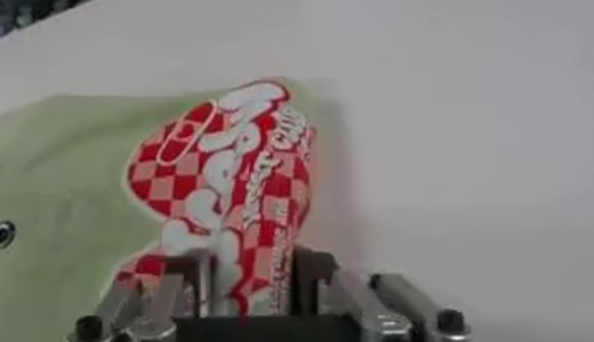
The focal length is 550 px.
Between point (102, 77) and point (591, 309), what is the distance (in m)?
0.359

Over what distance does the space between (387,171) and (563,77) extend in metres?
0.093

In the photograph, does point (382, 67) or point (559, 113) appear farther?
point (382, 67)

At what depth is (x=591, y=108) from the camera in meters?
0.252

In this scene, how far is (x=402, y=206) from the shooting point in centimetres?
25.0

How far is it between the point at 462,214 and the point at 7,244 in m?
0.247

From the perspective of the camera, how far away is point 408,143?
272 millimetres

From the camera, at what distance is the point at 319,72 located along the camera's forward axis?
332 mm

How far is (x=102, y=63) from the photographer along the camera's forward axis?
43.4 cm

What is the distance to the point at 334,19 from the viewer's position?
14.37 inches

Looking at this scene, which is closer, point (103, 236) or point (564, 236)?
point (564, 236)

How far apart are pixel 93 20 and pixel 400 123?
340 millimetres

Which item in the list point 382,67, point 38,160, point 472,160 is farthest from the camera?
point 38,160

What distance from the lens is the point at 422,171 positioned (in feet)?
0.848

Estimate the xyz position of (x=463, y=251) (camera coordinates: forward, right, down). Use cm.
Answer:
(22.5, 6.4, 3.1)

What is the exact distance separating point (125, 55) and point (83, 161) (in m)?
0.127

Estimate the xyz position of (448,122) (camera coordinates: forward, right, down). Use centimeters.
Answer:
(27.3, 7.2, -2.4)

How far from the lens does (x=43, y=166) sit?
0.346 metres

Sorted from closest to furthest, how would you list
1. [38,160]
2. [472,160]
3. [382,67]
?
1. [472,160]
2. [382,67]
3. [38,160]

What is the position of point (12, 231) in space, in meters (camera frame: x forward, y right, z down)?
(0.311, -0.169, 0.036)

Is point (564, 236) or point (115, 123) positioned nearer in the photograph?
point (564, 236)

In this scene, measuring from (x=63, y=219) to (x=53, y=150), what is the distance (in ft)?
0.253

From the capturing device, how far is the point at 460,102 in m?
0.279
